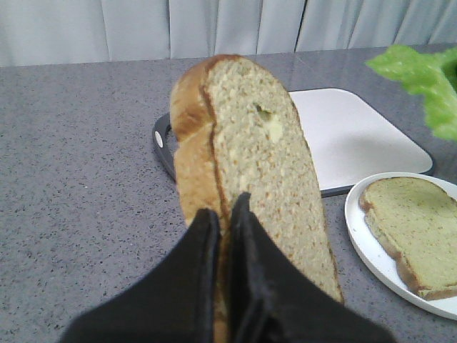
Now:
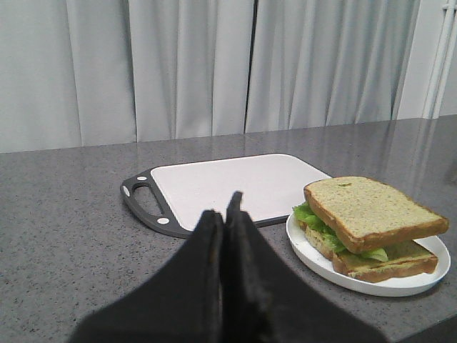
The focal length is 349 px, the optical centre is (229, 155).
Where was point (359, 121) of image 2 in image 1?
[435, 41]
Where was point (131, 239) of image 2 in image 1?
[164, 204]
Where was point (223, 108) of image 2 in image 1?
[273, 21]
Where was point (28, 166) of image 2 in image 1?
[52, 86]
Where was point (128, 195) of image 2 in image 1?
[160, 145]
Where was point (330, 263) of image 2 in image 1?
[395, 263]
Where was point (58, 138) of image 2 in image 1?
[83, 51]
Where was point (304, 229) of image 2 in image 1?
[365, 211]
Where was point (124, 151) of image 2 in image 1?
[156, 72]
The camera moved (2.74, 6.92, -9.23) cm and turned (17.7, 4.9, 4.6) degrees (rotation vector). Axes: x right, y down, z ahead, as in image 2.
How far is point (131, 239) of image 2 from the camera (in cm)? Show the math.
Same point in image 1: (164, 204)
Lens distortion: small
With the camera's turn undone = (164, 204) rotated by (-17.7, -4.9, -4.6) degrees = (133, 333)
Parallax in y = 333 - 239 = 94 px
Pixels from centre = 333 - 155 = 178 px
Depth = (focal length · move down - pixels from centre · move ahead) / parallax = (349 · 6.92 - 178 · (-9.23)) / 94 = (2415.08 - (-1642.94)) / 94 = 4058.02 / 94 = 43.2 cm
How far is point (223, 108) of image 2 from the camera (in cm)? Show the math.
Same point in image 1: (273, 21)
Lens distortion: small
With the camera's turn undone = (273, 21) rotated by (-17.7, -4.9, -4.6) degrees = (235, 134)
Parallax in y = 134 - 108 = 26 px
Pixels from centre = 134 - 155 = -21 px
Depth = (focal length · move down - pixels from centre · move ahead) / parallax = (349 · 6.92 - (-21) · (-9.23)) / 26 = (2415.08 - 193.83) / 26 = 2221.25 / 26 = 85.4 cm
